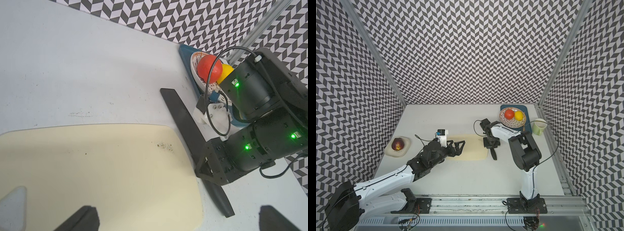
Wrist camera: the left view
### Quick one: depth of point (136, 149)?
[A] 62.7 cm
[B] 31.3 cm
[B]

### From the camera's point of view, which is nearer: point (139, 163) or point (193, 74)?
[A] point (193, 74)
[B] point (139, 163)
[B]

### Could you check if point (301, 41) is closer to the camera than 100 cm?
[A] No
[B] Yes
[B]

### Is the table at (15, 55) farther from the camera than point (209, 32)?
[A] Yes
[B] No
[B]

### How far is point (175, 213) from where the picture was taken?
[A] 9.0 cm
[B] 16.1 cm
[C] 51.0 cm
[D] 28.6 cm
[D]

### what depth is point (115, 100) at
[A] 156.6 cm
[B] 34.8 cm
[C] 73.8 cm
[B]

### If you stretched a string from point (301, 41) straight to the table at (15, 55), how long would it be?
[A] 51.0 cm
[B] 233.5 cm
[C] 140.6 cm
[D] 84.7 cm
[D]

